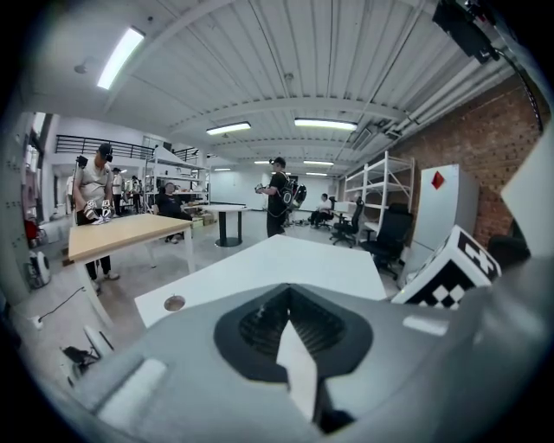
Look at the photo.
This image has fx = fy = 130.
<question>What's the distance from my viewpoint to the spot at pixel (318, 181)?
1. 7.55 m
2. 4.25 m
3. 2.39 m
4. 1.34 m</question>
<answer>2</answer>
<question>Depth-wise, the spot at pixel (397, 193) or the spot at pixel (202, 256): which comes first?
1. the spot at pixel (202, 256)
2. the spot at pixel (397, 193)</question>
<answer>1</answer>
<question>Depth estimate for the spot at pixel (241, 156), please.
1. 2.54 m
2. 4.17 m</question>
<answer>2</answer>
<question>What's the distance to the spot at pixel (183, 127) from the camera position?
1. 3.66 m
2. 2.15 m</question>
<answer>2</answer>
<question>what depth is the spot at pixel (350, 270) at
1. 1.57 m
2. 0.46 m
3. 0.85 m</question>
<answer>2</answer>
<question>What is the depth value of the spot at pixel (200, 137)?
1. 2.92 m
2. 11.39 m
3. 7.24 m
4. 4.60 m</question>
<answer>1</answer>
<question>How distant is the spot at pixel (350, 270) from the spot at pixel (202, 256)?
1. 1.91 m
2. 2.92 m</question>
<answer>1</answer>
